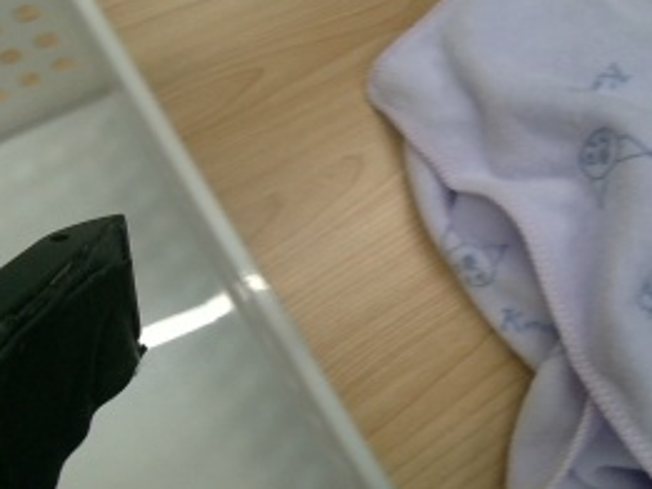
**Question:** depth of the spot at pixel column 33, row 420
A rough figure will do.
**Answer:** 7 cm

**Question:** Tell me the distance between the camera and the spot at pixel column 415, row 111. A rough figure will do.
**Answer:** 24 cm

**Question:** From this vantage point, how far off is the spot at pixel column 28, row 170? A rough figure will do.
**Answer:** 24 cm

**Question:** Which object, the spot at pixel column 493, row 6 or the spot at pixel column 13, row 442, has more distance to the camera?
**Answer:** The spot at pixel column 493, row 6

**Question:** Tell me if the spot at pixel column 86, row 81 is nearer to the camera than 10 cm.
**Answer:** Nope

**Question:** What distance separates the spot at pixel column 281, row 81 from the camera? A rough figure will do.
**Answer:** 26 cm

